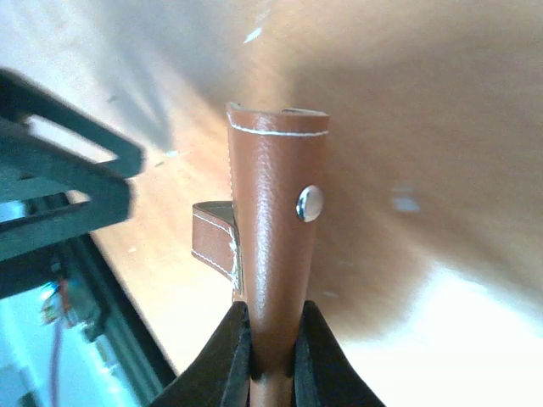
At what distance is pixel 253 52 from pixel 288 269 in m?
0.105

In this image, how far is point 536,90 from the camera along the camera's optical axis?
84 mm

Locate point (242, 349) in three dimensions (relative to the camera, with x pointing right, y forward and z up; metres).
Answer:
(-0.006, 0.069, -0.031)

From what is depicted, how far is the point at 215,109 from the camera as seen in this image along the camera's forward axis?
0.525ft

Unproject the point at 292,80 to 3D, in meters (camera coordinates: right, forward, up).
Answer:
(0.008, 0.130, 0.047)

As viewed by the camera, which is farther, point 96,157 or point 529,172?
point 96,157

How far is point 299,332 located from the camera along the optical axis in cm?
7.4

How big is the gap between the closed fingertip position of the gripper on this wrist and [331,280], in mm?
47

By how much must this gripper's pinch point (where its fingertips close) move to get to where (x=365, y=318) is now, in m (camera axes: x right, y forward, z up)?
(0.035, 0.034, -0.013)

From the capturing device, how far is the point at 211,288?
190 millimetres

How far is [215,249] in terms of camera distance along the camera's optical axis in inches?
4.90

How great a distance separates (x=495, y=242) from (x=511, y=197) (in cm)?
1.4

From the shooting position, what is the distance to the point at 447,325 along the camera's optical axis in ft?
0.360

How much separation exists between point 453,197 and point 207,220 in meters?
0.083

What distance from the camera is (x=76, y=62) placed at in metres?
0.246

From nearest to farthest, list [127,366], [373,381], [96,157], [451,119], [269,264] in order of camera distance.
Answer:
[269,264], [451,119], [373,381], [96,157], [127,366]

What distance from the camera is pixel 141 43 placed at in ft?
0.619

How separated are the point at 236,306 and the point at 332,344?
0.029 metres

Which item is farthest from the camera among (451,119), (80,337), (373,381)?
(80,337)

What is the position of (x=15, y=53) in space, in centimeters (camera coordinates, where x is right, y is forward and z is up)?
(-25.3, 32.6, 14.7)

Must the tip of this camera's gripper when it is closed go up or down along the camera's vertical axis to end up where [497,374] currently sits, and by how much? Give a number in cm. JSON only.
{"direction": "down", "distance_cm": 2.2}

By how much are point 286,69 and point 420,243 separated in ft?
0.269

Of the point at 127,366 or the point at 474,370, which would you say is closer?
the point at 474,370

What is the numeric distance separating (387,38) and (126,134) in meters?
0.173

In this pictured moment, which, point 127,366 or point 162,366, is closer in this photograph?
point 162,366

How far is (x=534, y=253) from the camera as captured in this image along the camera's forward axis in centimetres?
9.1

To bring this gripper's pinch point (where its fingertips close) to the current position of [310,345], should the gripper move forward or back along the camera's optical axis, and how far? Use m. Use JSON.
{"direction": "back", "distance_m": 0.029}
